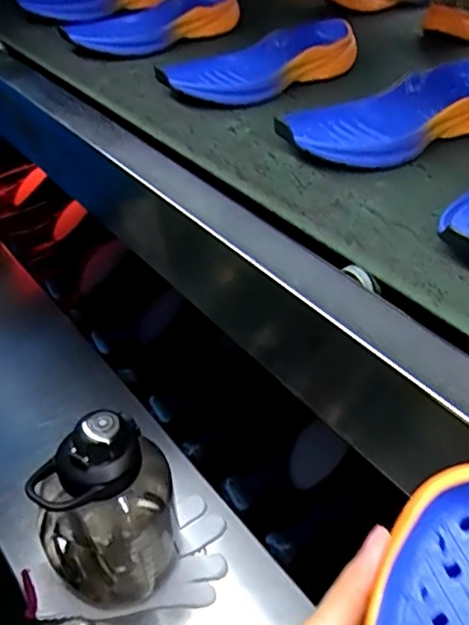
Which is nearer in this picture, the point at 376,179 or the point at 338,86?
the point at 376,179

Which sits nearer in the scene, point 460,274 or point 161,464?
point 460,274

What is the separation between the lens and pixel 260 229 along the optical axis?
1.489 ft

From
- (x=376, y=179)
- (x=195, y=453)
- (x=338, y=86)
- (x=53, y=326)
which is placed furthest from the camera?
(x=53, y=326)

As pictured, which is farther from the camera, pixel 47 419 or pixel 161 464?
pixel 47 419

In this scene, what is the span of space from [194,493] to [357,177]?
0.440 meters

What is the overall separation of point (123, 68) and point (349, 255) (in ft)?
1.525

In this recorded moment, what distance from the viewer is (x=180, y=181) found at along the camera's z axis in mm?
515

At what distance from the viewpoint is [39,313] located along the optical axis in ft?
3.535

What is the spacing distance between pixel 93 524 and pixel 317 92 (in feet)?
1.823

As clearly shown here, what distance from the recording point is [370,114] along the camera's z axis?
580mm

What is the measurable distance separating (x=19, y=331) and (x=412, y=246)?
0.780m

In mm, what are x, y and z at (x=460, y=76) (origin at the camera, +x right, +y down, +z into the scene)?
(234, -244, 612)

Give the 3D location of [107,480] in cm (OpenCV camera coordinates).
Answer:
(-11.4, 15.2, 55.1)

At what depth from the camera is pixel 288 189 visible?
499mm

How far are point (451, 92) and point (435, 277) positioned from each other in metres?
0.291

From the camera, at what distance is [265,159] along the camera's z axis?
0.549 meters

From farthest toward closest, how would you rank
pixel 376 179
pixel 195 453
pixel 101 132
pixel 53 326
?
pixel 53 326, pixel 195 453, pixel 101 132, pixel 376 179

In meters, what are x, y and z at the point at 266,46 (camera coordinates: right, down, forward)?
(0.039, -0.318, 0.718)

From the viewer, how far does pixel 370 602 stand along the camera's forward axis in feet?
0.760

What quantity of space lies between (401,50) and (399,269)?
1.720 ft

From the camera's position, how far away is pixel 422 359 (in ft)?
1.124

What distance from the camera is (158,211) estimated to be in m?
1.292
